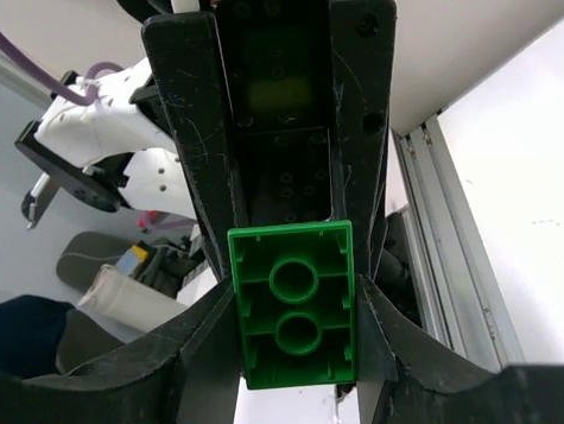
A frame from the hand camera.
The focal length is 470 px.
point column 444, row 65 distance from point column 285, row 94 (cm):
56.7
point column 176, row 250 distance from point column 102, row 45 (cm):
219.3
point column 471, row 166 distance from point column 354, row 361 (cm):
48.2
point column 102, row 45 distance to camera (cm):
65.5
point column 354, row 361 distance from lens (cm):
12.2
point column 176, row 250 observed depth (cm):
276.9
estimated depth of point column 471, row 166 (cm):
54.6
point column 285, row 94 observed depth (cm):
17.2
